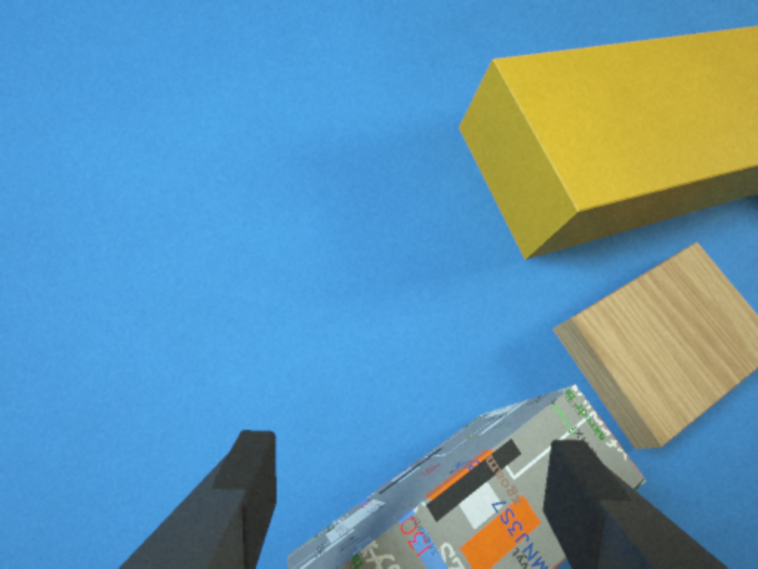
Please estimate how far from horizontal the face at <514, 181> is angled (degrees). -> 90°.
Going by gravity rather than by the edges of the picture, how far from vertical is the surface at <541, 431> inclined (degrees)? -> 90°.
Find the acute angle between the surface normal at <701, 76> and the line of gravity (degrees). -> 0°.
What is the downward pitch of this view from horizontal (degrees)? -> 65°.
